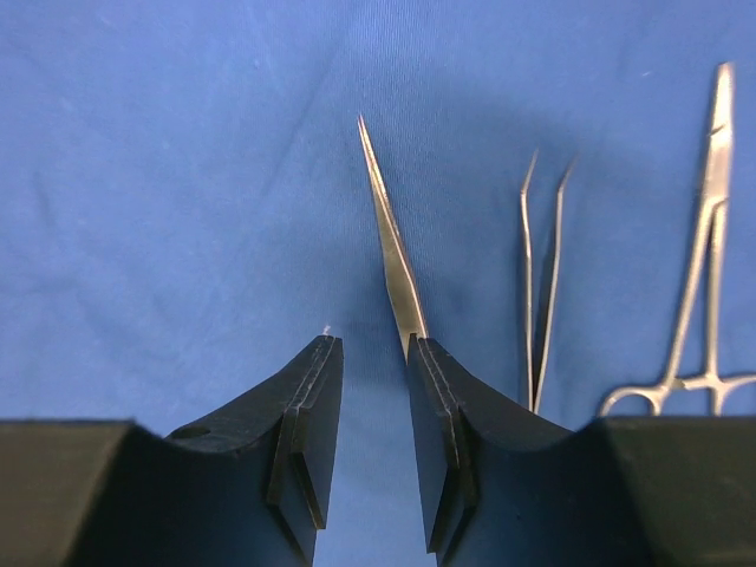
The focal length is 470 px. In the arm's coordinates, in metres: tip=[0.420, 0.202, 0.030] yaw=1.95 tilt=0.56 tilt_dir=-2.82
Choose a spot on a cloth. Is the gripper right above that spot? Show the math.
Cloth: pixel (190, 230)
Spot straight below the gripper: (365, 320)
Error right in the image ~ -0.057 m
Error up in the image ~ 0.032 m
Image right, in the arm's axes = (cos(yaw), sin(yaw)) = (cos(1.95), sin(1.95)) = (-0.370, 0.929)
Image up, in the arm's axes = (-sin(yaw), cos(yaw)) = (-0.929, -0.370)
Move = error right * image right + error up * image up = -0.057 * (-0.370, 0.929) + 0.032 * (-0.929, -0.370) = (-0.009, -0.065) m
Goal = tip + move = (0.420, 0.202) + (-0.009, -0.065) = (0.411, 0.137) m
Distance to move = sqrt((-0.009)**2 + (-0.065)**2) = 0.066 m
Lined up (within 0.02 m)? 0.066 >= 0.02, so no
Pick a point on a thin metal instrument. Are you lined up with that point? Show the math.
Thin metal instrument: pixel (715, 189)
Spot straight below the gripper: (365, 320)
Error right in the image ~ 0.118 m
Error up in the image ~ 0.047 m
Image right, in the arm's axes = (cos(yaw), sin(yaw)) = (cos(1.95), sin(1.95)) = (-0.370, 0.929)
Image up, in the arm's axes = (-sin(yaw), cos(yaw)) = (-0.929, -0.370)
Move = error right * image right + error up * image up = 0.118 * (-0.370, 0.929) + 0.047 * (-0.929, -0.370) = (-0.087, 0.092) m
Goal = tip + move = (0.420, 0.202) + (-0.087, 0.092) = (0.333, 0.294) m
Distance to move = sqrt((-0.087)**2 + 0.092**2) = 0.127 m
Lined up (within 0.02 m)? 0.127 >= 0.02, so no
